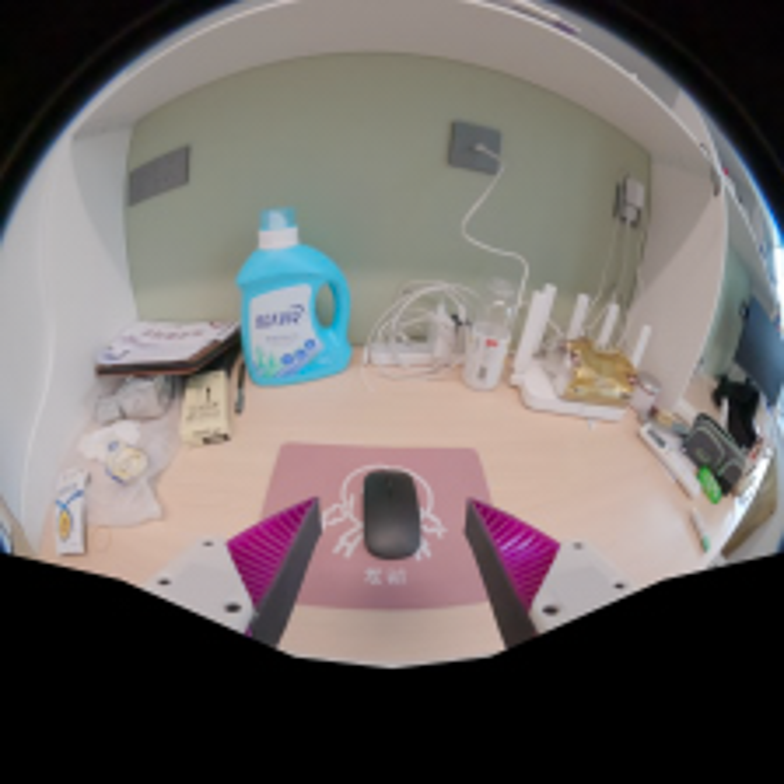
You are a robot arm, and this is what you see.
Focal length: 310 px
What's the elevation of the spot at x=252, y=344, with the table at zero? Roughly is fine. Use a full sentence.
Relative to the table, the height of the spot at x=252, y=344 is 8 centimeters.
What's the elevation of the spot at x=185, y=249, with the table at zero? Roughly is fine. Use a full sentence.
Relative to the table, the height of the spot at x=185, y=249 is 22 centimeters.
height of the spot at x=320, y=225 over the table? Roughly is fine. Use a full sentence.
Measured up from the table, the spot at x=320, y=225 is at 24 centimeters.
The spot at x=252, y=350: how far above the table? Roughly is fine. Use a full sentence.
The spot at x=252, y=350 is 7 centimeters above the table.
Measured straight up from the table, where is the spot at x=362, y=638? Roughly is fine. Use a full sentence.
Measured up from the table, the spot at x=362, y=638 is at 0 centimeters.
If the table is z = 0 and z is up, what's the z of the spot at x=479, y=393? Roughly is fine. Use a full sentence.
Measured up from the table, the spot at x=479, y=393 is at 0 centimeters.
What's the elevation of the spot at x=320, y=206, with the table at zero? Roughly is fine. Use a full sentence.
Measured up from the table, the spot at x=320, y=206 is at 27 centimeters.
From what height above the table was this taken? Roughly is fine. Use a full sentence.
The lens's height over the table is 30 centimeters.
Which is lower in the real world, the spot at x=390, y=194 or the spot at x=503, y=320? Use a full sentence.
The one that's lower is the spot at x=503, y=320.
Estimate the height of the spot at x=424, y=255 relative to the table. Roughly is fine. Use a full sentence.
The spot at x=424, y=255 is 19 centimeters above the table.
